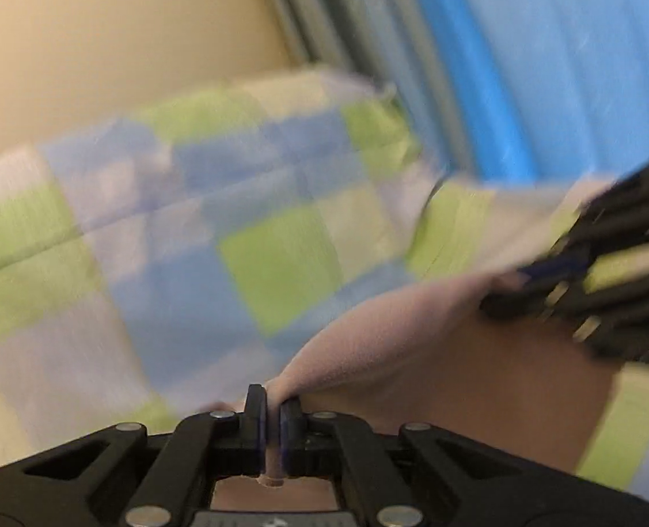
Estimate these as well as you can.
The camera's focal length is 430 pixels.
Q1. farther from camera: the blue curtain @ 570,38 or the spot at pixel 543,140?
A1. the spot at pixel 543,140

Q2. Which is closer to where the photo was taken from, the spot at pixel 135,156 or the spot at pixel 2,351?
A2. the spot at pixel 2,351

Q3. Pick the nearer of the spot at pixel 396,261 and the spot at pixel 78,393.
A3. the spot at pixel 78,393

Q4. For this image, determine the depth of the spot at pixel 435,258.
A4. about 29.4 inches

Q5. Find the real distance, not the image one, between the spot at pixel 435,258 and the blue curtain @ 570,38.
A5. about 18.8 inches

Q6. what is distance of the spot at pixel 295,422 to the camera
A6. about 4.1 inches

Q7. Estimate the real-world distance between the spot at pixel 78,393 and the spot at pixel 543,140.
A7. about 32.5 inches

